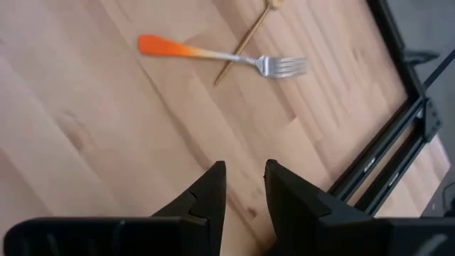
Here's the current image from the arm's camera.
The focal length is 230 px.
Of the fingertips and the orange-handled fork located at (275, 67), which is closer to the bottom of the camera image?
The fingertips.
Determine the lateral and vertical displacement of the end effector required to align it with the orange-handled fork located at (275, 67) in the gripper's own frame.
5.4 centimetres right, then 2.6 centimetres up.
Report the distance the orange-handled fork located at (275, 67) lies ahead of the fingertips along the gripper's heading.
21.5 centimetres.
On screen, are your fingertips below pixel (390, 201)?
No.
